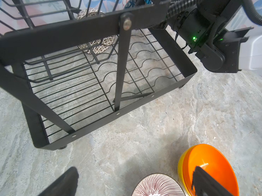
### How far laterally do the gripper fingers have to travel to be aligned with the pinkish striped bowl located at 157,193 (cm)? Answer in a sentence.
Measured left/right from the fingertips, the pinkish striped bowl located at 157,193 sits 5 cm to the right.

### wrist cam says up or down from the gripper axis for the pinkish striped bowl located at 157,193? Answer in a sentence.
In the wrist camera image, pointing straight at the pinkish striped bowl located at 157,193 requires the gripper to move down.

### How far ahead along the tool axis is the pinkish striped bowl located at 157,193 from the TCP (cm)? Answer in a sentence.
Measured along the approach axis, the fingertips are short of the pinkish striped bowl located at 157,193 by 9 cm.

